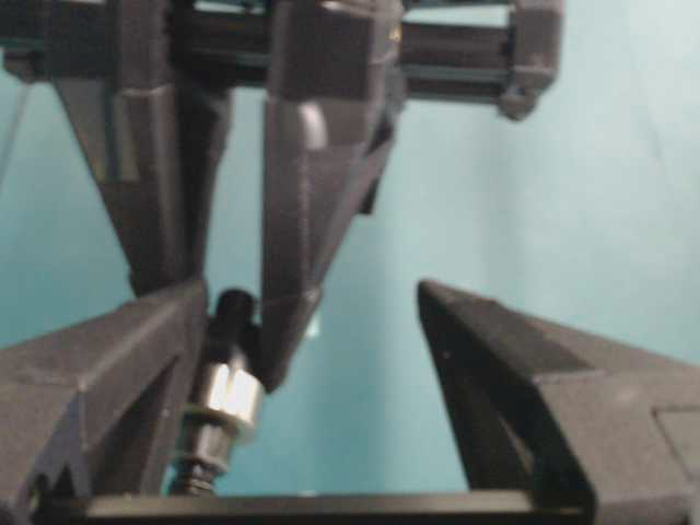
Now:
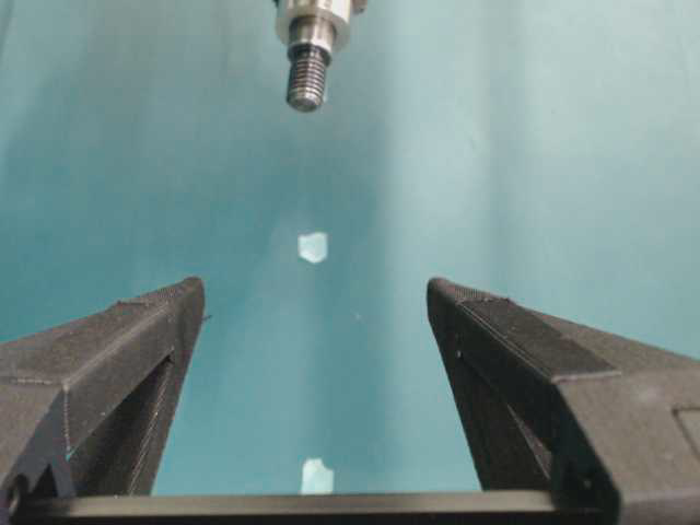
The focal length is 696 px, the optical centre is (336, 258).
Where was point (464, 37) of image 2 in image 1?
[456, 260]
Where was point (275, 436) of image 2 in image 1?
out of view
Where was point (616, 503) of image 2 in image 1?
on the gripper
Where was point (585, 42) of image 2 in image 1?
[594, 263]
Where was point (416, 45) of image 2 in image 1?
[401, 270]
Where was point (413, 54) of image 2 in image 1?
[399, 281]
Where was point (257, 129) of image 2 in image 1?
hidden
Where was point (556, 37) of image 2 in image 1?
[560, 258]
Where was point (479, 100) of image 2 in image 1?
hidden
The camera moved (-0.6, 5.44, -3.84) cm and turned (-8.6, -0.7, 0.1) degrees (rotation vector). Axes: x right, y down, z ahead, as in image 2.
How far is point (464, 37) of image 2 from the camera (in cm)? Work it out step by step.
Match in image 1: (456, 260)
Lens distortion: small
Corrected for the turn = (456, 260) rotated by (8.6, 0.7, -0.1) degrees = (466, 154)
Parallax in y = 154 - 37 = 117 px
Pixels from centre = 154 - 258 = -104 px
Depth = (focal length * move down - pixels from centre * move ahead) / parallax = (696 * 5.44 - (-104) * (-3.84)) / 117 = (3786.24 - 399.36) / 117 = 3386.88 / 117 = 28.9 cm
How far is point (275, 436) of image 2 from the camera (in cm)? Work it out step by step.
Match in image 1: out of view, so can't triangulate
Estimated depth ≈ 22.3 cm
